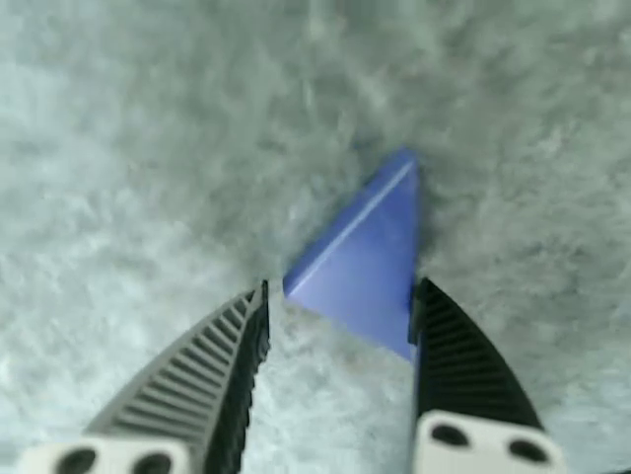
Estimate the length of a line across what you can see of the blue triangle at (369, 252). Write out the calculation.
Real size ~ 2.9 cm
Edge pixels: (303, 250), (417, 255)
Size in pixels = sqrt((417 - 303)**2 + (255 - 250)**2) = 114 px
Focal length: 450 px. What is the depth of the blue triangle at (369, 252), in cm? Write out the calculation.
Distance from the camera = focal length * real size / size in pixels = 450 * 2.9 / 114 = 11.4 cm
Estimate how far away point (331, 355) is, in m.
0.143
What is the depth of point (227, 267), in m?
0.120
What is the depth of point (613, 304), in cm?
14.4
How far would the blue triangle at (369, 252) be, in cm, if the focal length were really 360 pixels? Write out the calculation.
Distance from the camera = focal length * real size / size in pixels = 360 * 2.9 / 114 = 9.2 cm
